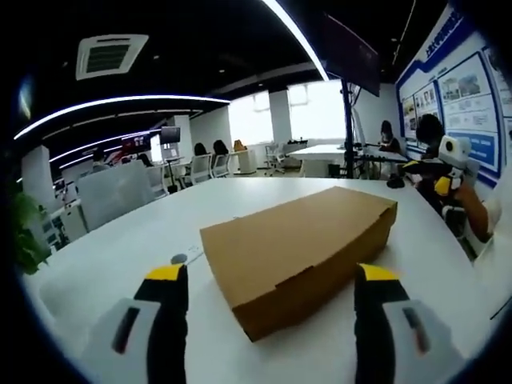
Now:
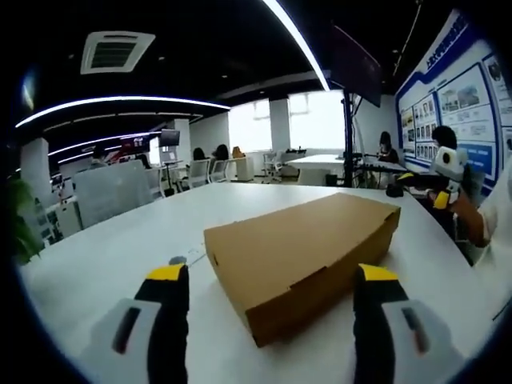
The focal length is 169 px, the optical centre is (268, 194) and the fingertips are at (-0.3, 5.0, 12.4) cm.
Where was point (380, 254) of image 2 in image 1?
[377, 248]
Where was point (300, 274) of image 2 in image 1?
[288, 274]
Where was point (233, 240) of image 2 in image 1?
[227, 239]
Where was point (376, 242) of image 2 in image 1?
[371, 238]
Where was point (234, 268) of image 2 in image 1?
[230, 266]
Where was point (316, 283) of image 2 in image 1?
[300, 283]
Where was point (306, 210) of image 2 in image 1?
[303, 204]
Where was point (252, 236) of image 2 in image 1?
[249, 233]
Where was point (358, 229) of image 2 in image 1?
[353, 224]
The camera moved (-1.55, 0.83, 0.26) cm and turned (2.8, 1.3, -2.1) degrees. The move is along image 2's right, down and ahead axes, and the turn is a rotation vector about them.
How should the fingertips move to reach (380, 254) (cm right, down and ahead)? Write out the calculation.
Match in image 1: (377, 248)
Lens distortion: too large to triangulate
Depth ~ 22.9 cm
Right of the camera ~ 19.3 cm
Down from the camera ~ 10.4 cm
From the fingertips = (right, down, depth) - fingertips = (19.3, 10.4, 22.9) - (-0.3, 5.0, 12.4) = (19.6, 5.4, 10.5) cm
Between the fingers? no
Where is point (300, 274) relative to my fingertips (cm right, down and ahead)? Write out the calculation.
Match in image 1: (288, 274)
Lens distortion: small
Corrected for the turn = (288, 274) rotated by (-2.8, -1.3, 2.1) degrees = (281, 285)
Shift in x = 281 - 300 = -19 px
Pixels from centre = 281 - 268 = 13 px
Depth = (focal length * move right - pixels from centre * move ahead) / shift = (169 * (-1.55) - 13 * 0.26) / (-19) = (-261.95 - 3.38) / (-19) = -265.33 / (-19) = 14.0 cm
Right of the camera ~ 2.9 cm
Down from the camera ~ 7.4 cm
From the fingertips = (right, down, depth) - fingertips = (2.9, 7.4, 14.0) - (-0.3, 5.0, 12.4) = (3.2, 2.4, 1.6) cm
Between the fingers? no
